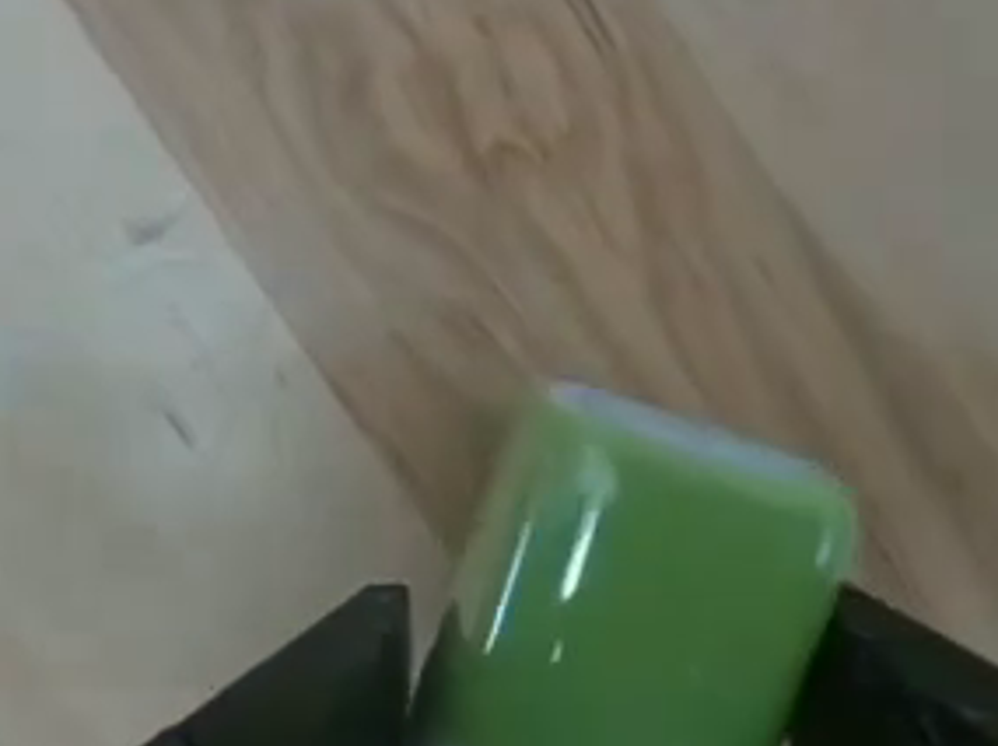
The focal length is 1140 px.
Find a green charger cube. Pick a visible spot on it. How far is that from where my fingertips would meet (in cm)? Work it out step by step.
Where the fingertips would meet: pixel (606, 633), depth ≈ 11.0 cm
Green charger cube: pixel (653, 565), depth ≈ 8.9 cm
Forward = object depth − fingertip depth = 8.9 − 11.0 = -2.1 cm
Right of the fingertips ≈ 0.2 cm
Down from the fingertips ≈ -0.9 cm
Total distance = √(forward² + right² + down²) = √((-2.1)² + 0.2² + (-0.9)²) = 2.3 cm
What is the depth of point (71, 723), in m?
0.119
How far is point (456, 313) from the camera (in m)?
0.111
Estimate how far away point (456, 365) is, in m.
0.112
